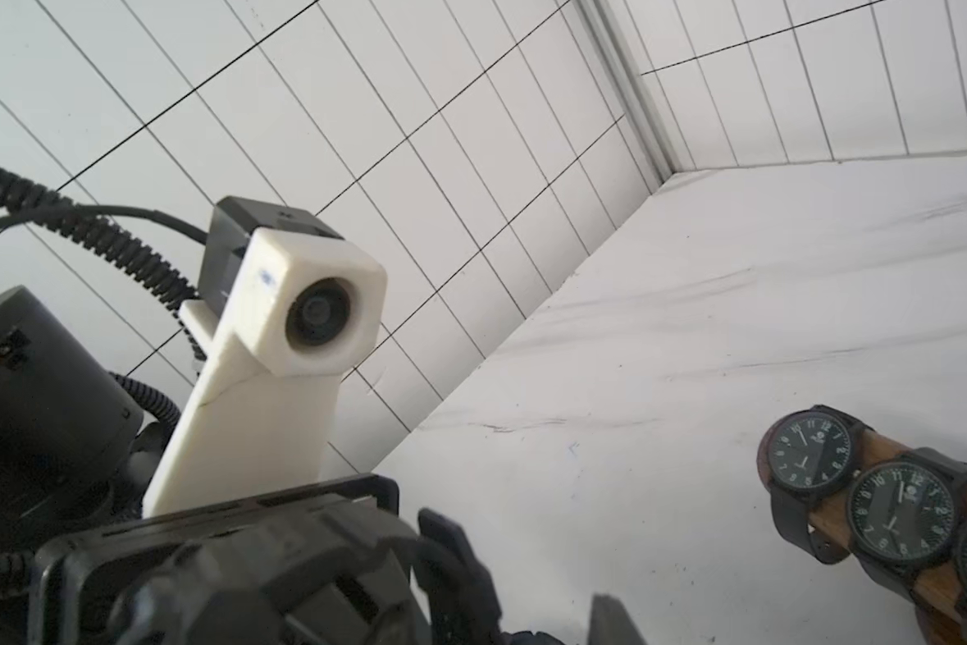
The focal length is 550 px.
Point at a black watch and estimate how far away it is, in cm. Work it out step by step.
Position in the image: (906, 513)
Edges: (862, 566), (951, 459)
Size in the image = √((951 − 862)² + (566 − 459)²) = 139 px
Physical size ≈ 5.4 cm
Depth = focal length × physical size / size in the image = 550 × 5.4 / 139 = 21.4 cm
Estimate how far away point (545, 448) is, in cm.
53.6
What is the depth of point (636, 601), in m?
0.367
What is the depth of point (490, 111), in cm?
73.1
